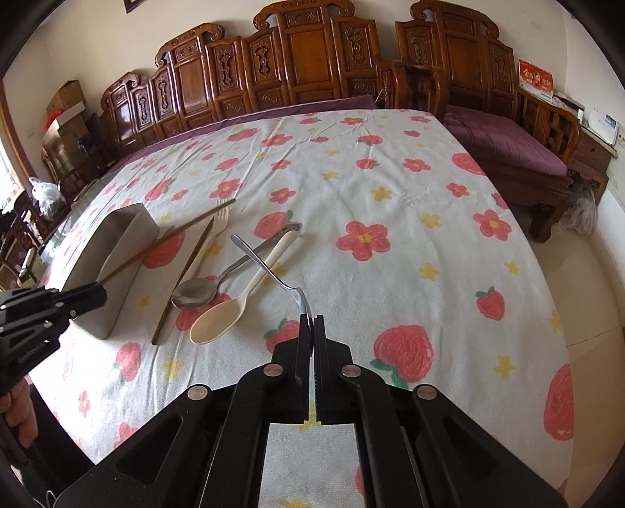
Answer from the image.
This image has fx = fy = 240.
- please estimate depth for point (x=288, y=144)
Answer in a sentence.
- Its depth is about 0.432 m.
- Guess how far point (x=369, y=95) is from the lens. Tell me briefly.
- 0.939 m or so.
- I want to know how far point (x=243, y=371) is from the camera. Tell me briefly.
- 0.180 m, roughly.
